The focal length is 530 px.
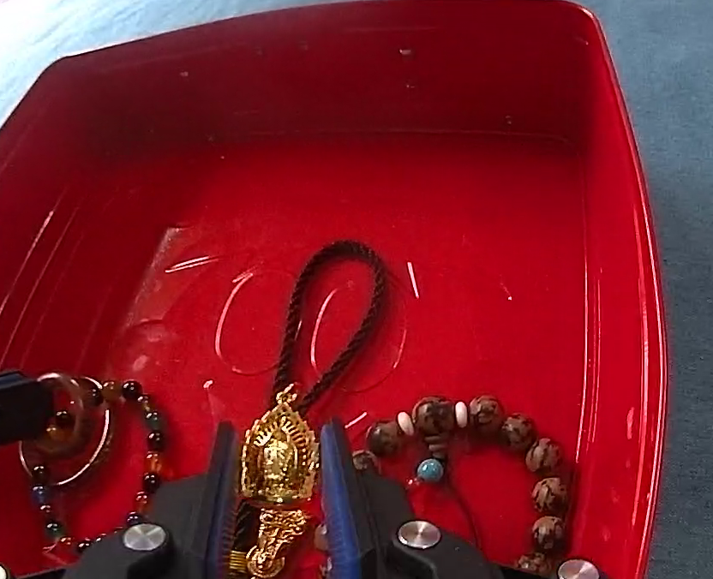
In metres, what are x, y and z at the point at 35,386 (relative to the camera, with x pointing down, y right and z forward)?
(0.030, -0.098, 0.139)

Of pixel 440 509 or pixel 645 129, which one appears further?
pixel 645 129

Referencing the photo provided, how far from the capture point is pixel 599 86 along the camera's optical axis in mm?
151

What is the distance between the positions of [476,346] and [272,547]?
0.301 ft

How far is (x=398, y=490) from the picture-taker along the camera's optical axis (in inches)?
3.75

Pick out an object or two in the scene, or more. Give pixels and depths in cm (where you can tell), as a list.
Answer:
- dark-bead bracelet (141,473)
- gold pendant (278,459): 11.8 cm
- black braided cord (329,301)
- brown wooden-bead bracelet (500,447)

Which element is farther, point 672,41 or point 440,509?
point 672,41

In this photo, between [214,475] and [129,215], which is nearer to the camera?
[214,475]

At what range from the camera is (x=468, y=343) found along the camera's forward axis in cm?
17.4

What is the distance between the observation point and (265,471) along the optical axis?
0.384 ft

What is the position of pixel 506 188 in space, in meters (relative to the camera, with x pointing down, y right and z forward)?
(-0.040, 0.061, 0.203)

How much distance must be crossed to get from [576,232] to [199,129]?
0.178m

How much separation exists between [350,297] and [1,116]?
14.05 inches

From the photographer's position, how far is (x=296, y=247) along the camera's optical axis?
0.208 m

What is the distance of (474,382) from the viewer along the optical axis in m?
0.166

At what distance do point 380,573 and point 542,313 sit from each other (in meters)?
0.121

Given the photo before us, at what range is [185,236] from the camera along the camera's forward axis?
22.4cm

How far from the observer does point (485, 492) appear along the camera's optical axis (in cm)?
14.6
